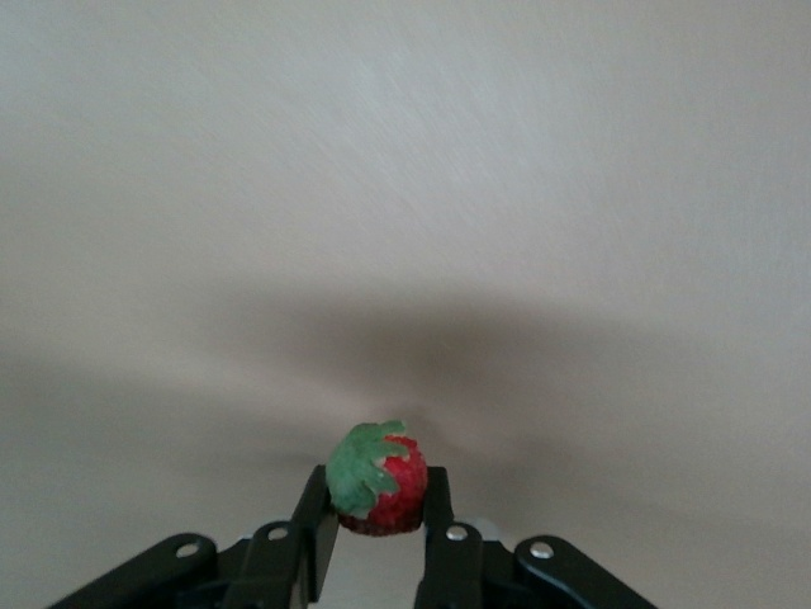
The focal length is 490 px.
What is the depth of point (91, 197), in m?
0.185
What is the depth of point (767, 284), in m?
0.175
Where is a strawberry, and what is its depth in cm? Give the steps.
Position in the image: (375, 468)
Edge pixels: (372, 424), (382, 534)
Size in pixels = √((382 - 372)² + (534 - 424)²) = 110 px
True size ≈ 3.1 cm
Distance from the camera = focal length · true size / size in pixels = 490 · 3.1 / 110 = 13.8 cm
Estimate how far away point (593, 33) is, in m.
0.165
